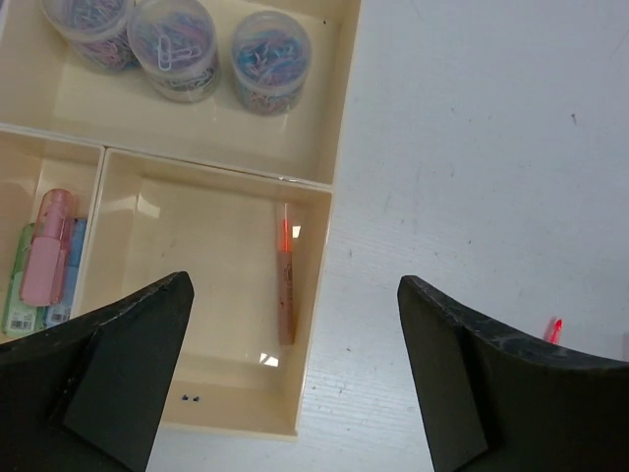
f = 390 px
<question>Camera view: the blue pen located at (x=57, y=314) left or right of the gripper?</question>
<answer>To center on the blue pen located at (x=57, y=314), the arm must translate left.</answer>
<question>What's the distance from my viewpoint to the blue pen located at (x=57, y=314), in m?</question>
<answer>The estimated depth of the blue pen located at (x=57, y=314) from the camera is 0.282 meters.</answer>
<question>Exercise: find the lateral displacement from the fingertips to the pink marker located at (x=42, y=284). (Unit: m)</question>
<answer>To be in line with the pink marker located at (x=42, y=284), the fingertips should slide 0.184 meters to the left.</answer>
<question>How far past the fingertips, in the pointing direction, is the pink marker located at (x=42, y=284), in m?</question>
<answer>The approach-axis offset between the TCP and the pink marker located at (x=42, y=284) is 0.065 meters.</answer>
